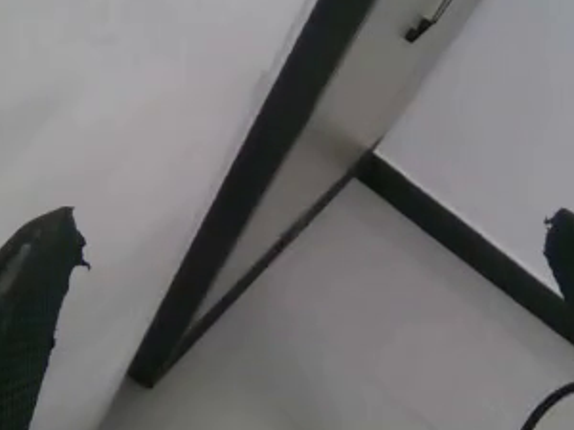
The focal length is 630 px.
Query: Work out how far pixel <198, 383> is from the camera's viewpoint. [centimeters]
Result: Approximately 82.5 cm.
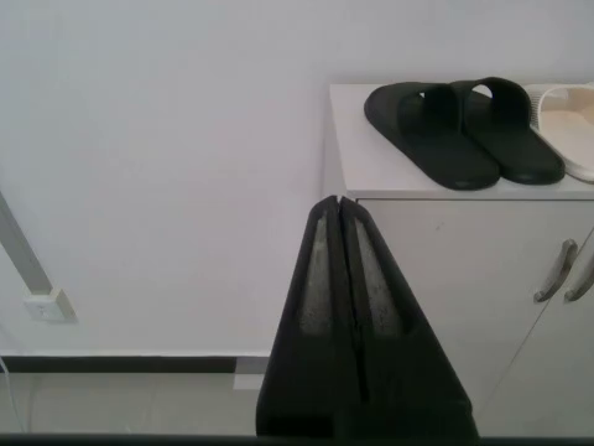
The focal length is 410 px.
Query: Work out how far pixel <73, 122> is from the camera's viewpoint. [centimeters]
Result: Approximately 49.3 cm.
